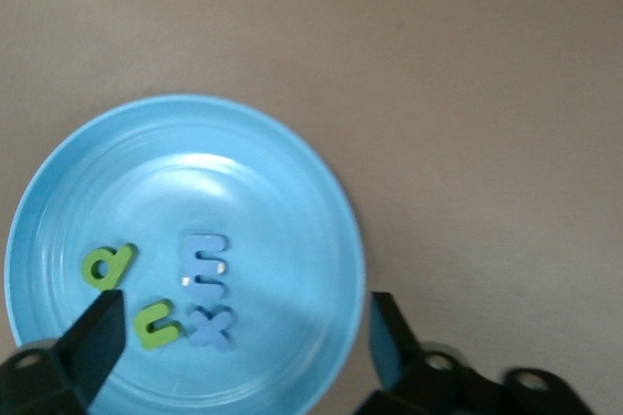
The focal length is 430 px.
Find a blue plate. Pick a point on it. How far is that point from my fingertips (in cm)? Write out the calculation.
Where the fingertips would meet: pixel (246, 316), depth ≈ 16.4 cm
Blue plate: pixel (194, 173), depth ≈ 25.5 cm
Ahead = object depth - fingertip depth = 25.5 - 16.4 = 9.1 cm
Right of the fingertips ≈ -3.7 cm
Down from the fingertips ≈ -5.2 cm
Straight-line distance = √(ahead² + right² + down²) = √(9.1² + (-3.7)² + (-5.2)²) = 11.1 cm
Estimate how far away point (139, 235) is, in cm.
25.6
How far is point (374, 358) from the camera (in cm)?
14.4
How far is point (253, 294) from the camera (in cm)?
25.2
